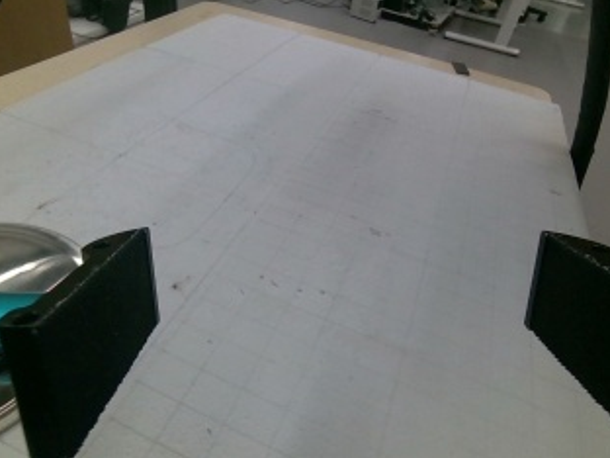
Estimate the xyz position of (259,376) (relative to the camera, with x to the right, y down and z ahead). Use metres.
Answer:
(-0.024, 0.076, 0.219)

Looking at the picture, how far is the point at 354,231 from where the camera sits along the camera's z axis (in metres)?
0.314

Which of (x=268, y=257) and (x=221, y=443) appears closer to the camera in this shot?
(x=221, y=443)

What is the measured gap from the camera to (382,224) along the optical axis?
0.326 m

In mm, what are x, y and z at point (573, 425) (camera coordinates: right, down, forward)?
(142, 104, 224)

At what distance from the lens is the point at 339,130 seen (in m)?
0.426

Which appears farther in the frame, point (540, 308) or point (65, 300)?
point (540, 308)

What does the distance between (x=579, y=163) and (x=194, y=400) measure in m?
0.466

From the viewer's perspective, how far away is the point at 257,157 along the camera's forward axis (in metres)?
0.367

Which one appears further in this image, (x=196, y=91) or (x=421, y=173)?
(x=196, y=91)

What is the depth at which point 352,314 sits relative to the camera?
257mm

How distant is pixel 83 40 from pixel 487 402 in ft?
7.309

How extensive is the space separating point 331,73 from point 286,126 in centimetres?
16.1

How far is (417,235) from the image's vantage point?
0.322 m

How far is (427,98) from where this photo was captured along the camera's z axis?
520 millimetres

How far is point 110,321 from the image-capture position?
7.6 cm

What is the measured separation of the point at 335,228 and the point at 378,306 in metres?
0.073

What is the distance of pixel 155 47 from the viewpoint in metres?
0.515

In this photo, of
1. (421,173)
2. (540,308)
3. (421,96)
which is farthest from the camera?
(421,96)

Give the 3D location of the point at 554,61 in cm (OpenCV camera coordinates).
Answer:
(168.8, -113.4, 287.2)

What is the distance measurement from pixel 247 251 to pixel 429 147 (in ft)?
0.780

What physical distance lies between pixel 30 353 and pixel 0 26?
1771 mm

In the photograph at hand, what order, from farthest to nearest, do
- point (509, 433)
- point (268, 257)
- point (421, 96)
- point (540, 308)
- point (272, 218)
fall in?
1. point (421, 96)
2. point (272, 218)
3. point (268, 257)
4. point (509, 433)
5. point (540, 308)
